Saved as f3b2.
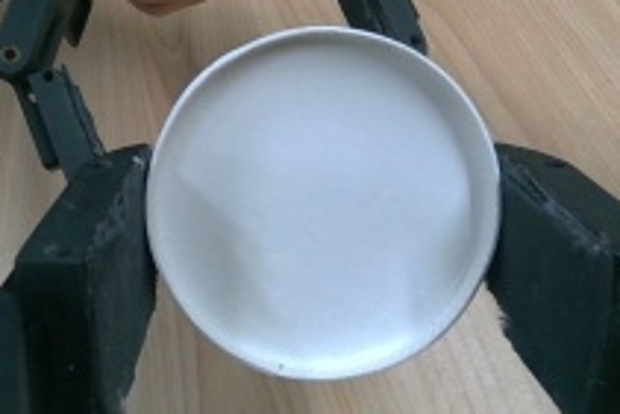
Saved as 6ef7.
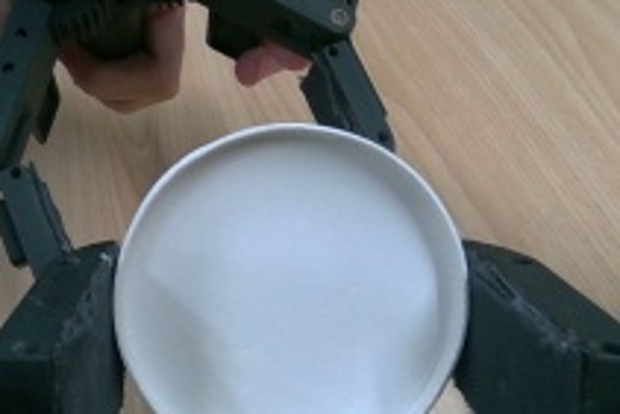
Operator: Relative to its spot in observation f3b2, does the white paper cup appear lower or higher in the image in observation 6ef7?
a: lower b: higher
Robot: a
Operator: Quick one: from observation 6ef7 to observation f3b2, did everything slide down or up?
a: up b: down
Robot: a
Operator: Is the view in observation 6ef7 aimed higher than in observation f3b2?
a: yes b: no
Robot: a
